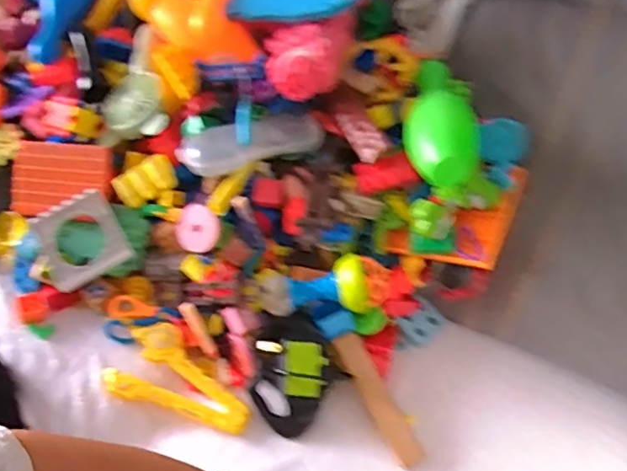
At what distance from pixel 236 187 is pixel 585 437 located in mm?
464

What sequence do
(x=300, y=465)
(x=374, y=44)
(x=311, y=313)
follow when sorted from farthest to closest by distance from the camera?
(x=374, y=44) → (x=311, y=313) → (x=300, y=465)

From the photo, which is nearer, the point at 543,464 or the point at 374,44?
the point at 543,464

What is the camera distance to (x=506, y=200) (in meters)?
0.682

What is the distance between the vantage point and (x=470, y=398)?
673 mm

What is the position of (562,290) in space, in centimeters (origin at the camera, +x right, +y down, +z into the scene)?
(25.9, 6.0, 65.5)

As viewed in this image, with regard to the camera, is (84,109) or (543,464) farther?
(84,109)

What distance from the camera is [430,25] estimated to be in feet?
2.668

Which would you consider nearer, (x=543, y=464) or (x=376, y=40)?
(x=543, y=464)

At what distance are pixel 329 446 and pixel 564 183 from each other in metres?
0.375

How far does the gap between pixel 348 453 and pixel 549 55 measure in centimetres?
50.2

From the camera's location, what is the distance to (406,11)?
80.8cm

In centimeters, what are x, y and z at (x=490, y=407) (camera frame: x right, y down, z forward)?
(19.2, 19.2, 66.8)

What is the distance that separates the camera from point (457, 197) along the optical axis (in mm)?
655

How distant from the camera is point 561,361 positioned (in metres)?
0.681

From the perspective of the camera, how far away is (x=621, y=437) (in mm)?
654

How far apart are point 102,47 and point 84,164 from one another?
0.539 ft

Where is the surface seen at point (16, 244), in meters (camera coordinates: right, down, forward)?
(-0.377, 0.012, 0.701)

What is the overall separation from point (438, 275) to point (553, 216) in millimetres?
131

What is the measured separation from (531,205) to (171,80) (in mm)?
431

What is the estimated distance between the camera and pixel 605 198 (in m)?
0.647

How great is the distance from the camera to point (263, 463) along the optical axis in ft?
1.996

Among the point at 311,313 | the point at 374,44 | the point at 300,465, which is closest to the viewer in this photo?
the point at 300,465
